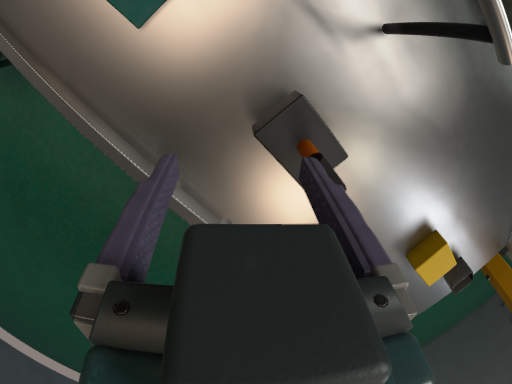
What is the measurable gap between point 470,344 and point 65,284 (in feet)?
20.98

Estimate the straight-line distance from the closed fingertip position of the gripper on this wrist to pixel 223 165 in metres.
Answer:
0.33

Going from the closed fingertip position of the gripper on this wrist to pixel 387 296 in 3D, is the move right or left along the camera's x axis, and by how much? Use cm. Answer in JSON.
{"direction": "right", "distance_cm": 4.7}

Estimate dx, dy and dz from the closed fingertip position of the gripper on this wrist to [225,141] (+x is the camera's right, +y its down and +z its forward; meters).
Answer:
(-0.046, -0.076, 0.298)

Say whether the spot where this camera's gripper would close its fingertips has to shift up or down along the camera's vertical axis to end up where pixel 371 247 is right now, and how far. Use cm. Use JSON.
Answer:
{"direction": "down", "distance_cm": 3.9}

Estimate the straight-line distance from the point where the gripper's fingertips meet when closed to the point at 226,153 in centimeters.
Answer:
31.9

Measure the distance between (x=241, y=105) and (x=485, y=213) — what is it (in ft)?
2.96

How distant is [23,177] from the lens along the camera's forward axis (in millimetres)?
1306

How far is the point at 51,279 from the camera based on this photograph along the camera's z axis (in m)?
1.87

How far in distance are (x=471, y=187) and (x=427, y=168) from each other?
0.24 meters

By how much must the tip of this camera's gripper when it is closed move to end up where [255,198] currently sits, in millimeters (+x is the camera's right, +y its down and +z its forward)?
(9, 31, 369)

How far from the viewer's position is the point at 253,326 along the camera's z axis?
32 millimetres

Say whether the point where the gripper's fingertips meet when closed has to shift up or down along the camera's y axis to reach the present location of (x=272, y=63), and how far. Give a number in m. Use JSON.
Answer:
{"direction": "up", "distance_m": 0.201}

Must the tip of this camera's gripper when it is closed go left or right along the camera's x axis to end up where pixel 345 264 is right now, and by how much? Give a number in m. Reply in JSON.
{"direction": "right", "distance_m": 0.027}

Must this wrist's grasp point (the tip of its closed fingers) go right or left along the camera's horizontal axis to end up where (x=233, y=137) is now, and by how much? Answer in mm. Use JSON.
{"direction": "left", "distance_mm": 31}

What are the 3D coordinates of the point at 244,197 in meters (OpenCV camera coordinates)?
(-0.024, 0.011, 0.533)

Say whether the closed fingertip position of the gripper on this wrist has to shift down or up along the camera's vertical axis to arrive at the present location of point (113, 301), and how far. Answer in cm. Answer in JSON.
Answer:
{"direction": "down", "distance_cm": 4.5}

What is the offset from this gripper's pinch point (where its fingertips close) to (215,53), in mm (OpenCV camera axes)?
(-57, -213, 213)

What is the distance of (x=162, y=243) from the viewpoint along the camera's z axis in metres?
1.69

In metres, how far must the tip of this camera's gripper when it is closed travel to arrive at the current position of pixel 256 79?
0.30
